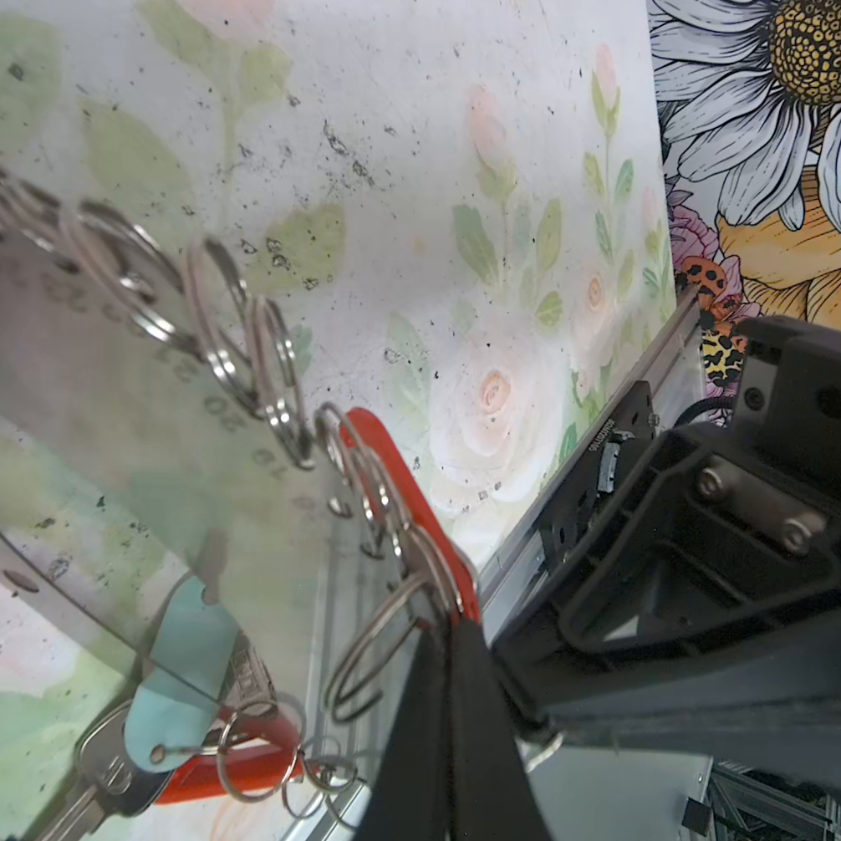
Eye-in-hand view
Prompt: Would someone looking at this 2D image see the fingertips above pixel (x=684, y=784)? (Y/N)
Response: Y

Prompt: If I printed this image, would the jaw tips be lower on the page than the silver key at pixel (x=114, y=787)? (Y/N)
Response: N

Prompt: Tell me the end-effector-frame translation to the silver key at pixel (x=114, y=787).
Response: 9.4 cm left, 8.9 cm down, 2.9 cm forward

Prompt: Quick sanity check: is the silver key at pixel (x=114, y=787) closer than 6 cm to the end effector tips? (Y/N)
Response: N

